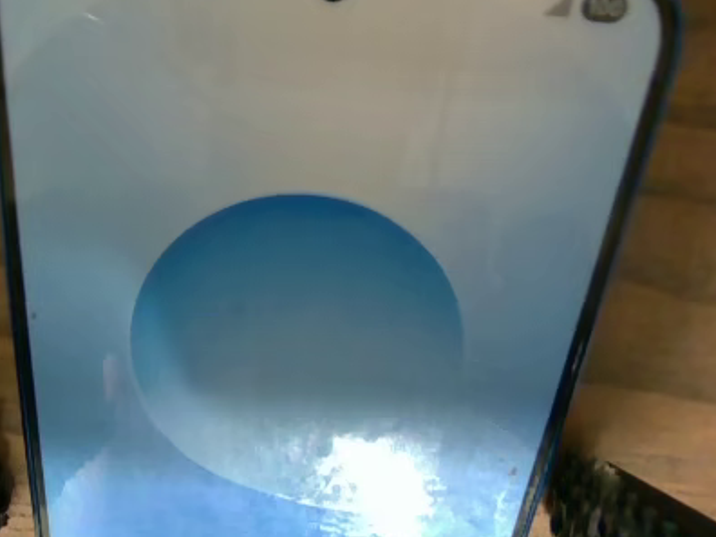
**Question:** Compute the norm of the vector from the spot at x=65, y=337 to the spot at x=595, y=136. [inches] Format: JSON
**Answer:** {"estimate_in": 2.7}

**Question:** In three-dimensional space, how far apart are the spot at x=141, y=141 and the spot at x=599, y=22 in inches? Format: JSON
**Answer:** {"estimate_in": 2.0}

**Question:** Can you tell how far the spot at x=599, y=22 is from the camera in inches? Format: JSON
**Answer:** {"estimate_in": 2.6}

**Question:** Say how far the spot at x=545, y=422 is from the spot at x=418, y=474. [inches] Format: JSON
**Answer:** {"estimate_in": 0.8}

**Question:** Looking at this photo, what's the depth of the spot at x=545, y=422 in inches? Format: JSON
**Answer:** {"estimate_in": 3.4}

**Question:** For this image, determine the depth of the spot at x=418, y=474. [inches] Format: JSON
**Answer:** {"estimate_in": 3.4}

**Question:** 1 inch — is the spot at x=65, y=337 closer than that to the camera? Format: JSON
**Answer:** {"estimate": false}

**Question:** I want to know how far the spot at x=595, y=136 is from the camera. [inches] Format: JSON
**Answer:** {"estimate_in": 2.8}

